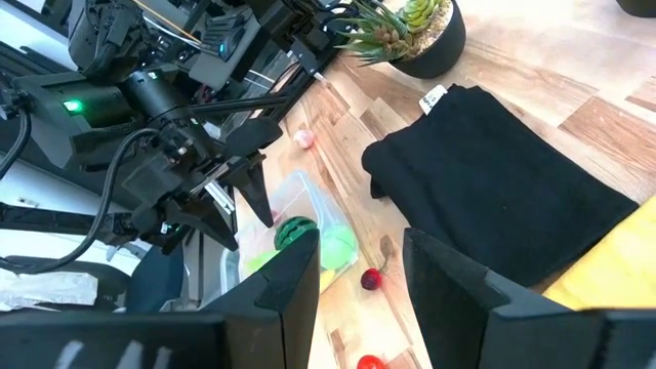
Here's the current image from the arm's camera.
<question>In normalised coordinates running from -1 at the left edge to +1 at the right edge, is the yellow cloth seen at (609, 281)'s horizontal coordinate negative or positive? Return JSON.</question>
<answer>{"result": "positive"}</answer>
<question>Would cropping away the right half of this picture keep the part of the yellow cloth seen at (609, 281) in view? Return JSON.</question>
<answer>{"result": "no"}</answer>
